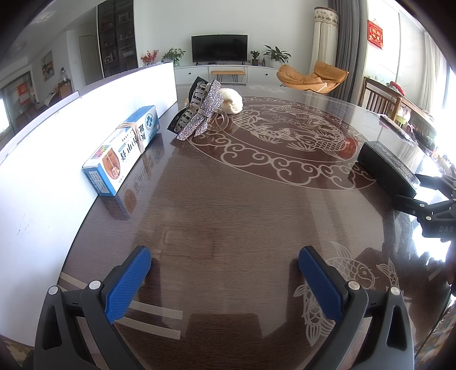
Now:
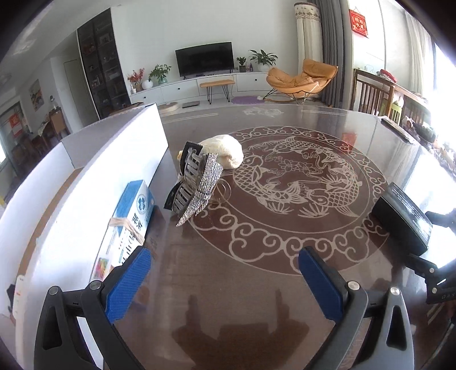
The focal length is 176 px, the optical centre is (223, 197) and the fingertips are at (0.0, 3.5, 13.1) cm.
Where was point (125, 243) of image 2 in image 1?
[129, 140]
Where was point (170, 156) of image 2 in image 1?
[176, 107]
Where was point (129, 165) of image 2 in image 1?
[141, 96]
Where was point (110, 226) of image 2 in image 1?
[118, 129]
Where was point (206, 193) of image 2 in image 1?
[208, 111]
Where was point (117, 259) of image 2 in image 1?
[118, 147]
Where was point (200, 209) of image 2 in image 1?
[200, 128]
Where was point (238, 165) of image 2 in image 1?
[237, 111]
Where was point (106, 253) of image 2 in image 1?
[109, 142]
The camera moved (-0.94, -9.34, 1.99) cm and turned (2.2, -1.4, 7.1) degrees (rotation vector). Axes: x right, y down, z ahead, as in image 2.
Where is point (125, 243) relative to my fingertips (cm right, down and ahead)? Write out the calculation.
Match in image 1: (129, 140)
Lens distortion: too large to triangulate
Depth by eye ~ 15.9 cm
Right of the camera ~ -10.2 cm
Down from the camera ~ 4.8 cm
Offset = (right, down, depth) - fingertips = (-10.2, 4.8, 15.9) - (0.0, 3.5, 13.1) = (-10.2, 1.3, 2.8) cm
Between the fingers? no
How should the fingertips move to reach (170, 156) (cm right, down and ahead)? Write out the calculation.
Match in image 1: (176, 107)
Lens distortion: too large to triangulate
Depth by eye ~ 33.3 cm
Right of the camera ~ -10.6 cm
Down from the camera ~ -8.2 cm
Offset = (right, down, depth) - fingertips = (-10.6, -8.2, 33.3) - (0.0, 3.5, 13.1) = (-10.6, -11.7, 20.2) cm
Between the fingers? no
